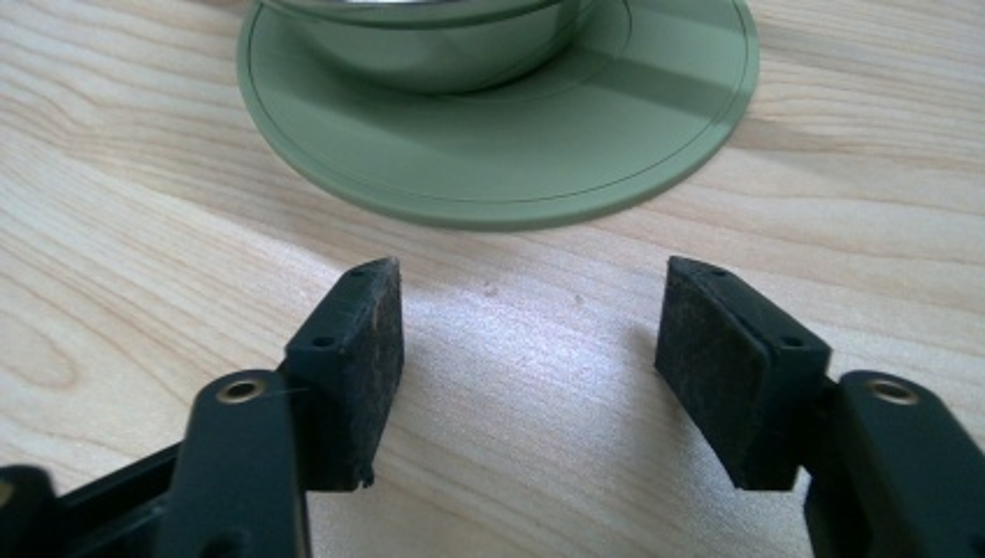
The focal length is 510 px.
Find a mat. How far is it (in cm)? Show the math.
Position in the image: (581, 152)
Endpoints: (254, 119), (742, 112)
Span in pixels = sqrt((742 - 254)**2 + (119 - 112)**2) = 488 px
Real span ~ 13.7 cm
Distance = focal length * real span / span in pixels = 510 * 13.7 / 488 = 14.3 cm
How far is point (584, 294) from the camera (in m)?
0.117
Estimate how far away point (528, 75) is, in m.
0.145
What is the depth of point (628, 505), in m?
0.094
